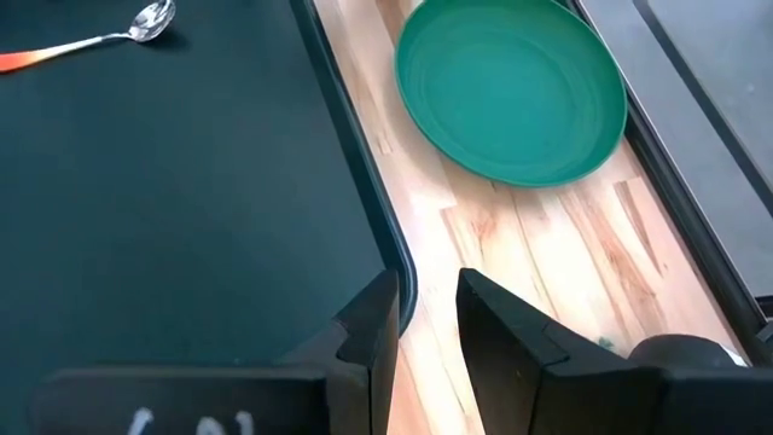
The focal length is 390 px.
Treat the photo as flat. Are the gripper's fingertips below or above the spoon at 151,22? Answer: below
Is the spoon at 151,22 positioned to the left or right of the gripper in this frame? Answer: left
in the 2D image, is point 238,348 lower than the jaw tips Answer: yes
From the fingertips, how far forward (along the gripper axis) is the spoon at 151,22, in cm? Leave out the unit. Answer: 35.0
